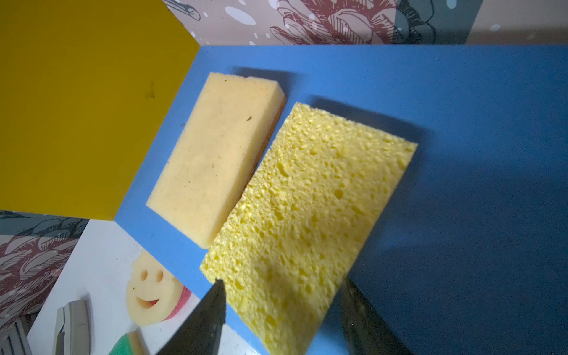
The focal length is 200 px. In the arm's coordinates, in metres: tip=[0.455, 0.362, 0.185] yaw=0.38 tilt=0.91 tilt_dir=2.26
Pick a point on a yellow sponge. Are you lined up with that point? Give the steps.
Yellow sponge: at (293, 235)
Spot straight below the gripper: (286, 286)
Offset right in the image ≈ 0.005 m
Offset up in the image ≈ 0.023 m
Image right, in the arm's axes = (cos(yaw), sin(yaw)) = (cos(0.38), sin(0.38)) = (0.929, 0.371)
Image up, in the arm's axes = (-sin(yaw), cos(yaw)) = (-0.371, 0.929)
Move = offset right · image right + offset up · image up = 0.005 · (0.929, 0.371) + 0.023 · (-0.371, 0.929) = (-0.004, 0.023) m
New position = tip + move = (0.455, 0.362) + (-0.004, 0.023) = (0.451, 0.385) m
Length of the move = √((-0.004)² + 0.023²) = 0.023 m
Lined up (within 0.02 m)? 0.023 ≥ 0.02, so no
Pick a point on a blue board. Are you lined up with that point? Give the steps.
Blue board: at (460, 270)
Spot straight below the gripper: (286, 286)
Offset right in the image ≈ 0.078 m
Offset up in the image ≈ 0.007 m
Image right, in the arm's axes = (cos(yaw), sin(yaw)) = (cos(0.38), sin(0.38)) = (0.929, 0.371)
Image up, in the arm's axes = (-sin(yaw), cos(yaw)) = (-0.371, 0.929)
Move = offset right · image right + offset up · image up = 0.078 · (0.929, 0.371) + 0.007 · (-0.371, 0.929) = (0.070, 0.035) m
New position = tip + move = (0.455, 0.362) + (0.070, 0.035) = (0.525, 0.397) m
Length of the move = √(0.070² + 0.035²) = 0.078 m
Lined up (within 0.02 m)? 0.078 ≥ 0.02, so no
